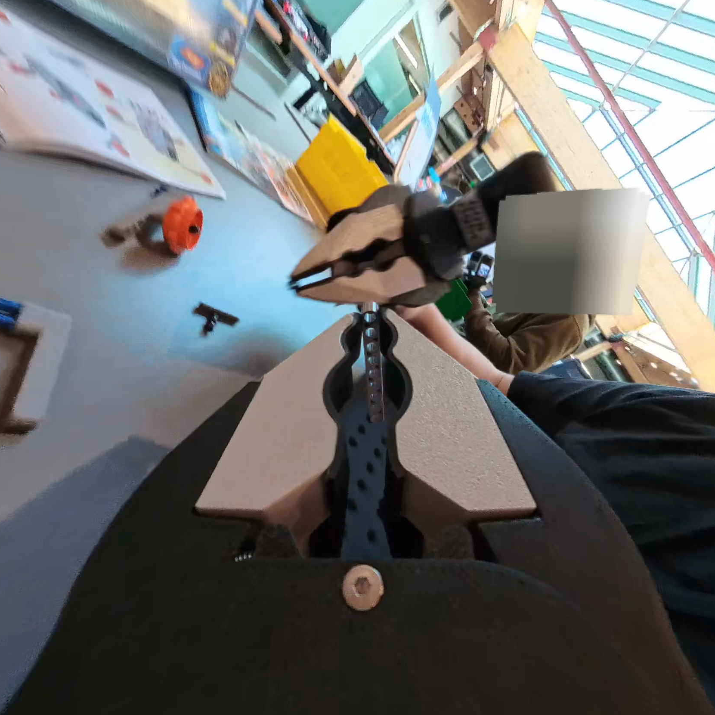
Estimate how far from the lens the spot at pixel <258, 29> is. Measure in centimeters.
approximately 450.2 cm
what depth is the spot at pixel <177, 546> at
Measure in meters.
approximately 0.062 m
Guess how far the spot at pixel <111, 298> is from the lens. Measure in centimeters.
approximately 19.2 cm
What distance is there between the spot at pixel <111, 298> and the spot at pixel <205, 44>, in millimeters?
approximately 354 mm
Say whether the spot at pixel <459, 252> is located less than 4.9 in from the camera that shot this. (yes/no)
no
